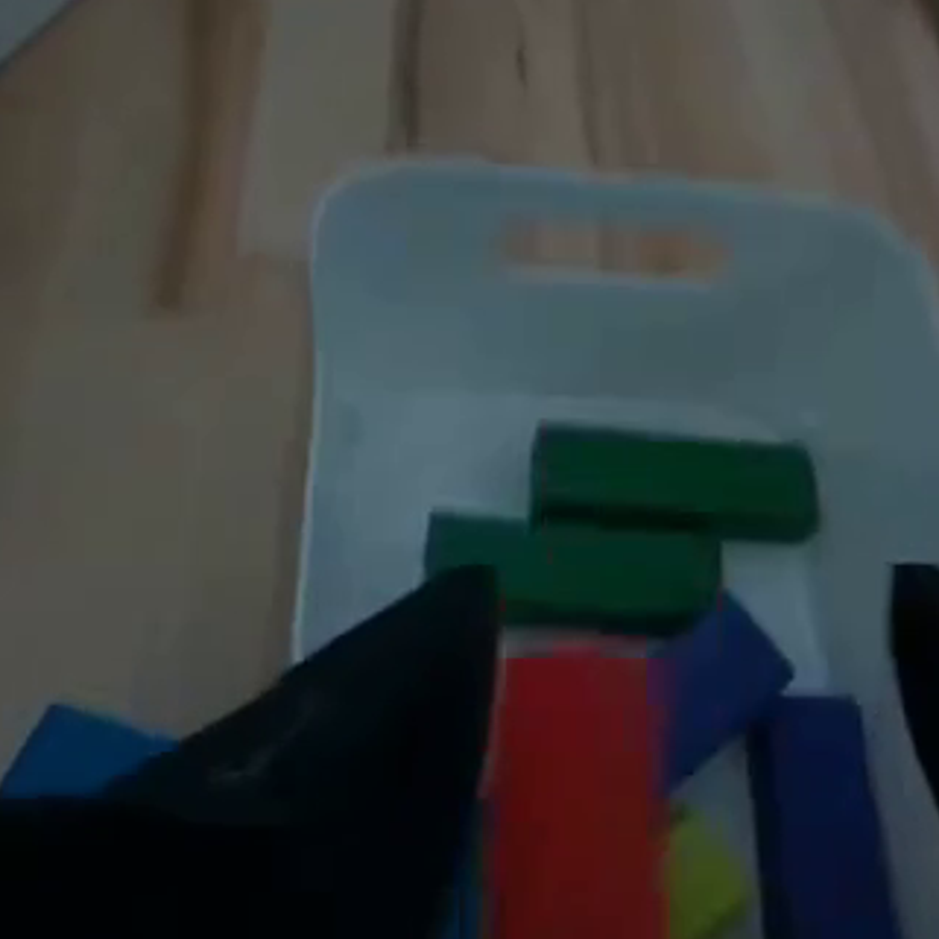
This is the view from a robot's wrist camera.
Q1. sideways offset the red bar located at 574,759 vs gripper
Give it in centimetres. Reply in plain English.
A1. Roughly 1.7 cm to the left for the red bar located at 574,759.

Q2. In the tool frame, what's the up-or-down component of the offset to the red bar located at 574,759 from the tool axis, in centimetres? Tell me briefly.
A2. Moving 7.1 cm down aligns it.

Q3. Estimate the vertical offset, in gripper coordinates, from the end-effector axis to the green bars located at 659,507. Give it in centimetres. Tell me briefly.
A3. Go 4.7 cm down.

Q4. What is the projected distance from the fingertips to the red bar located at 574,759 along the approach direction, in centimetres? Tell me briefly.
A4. Around 6.0 cm forward.

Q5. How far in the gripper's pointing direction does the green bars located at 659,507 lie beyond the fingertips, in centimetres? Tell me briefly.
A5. The green bars located at 659,507 are 12.8 cm ahead.

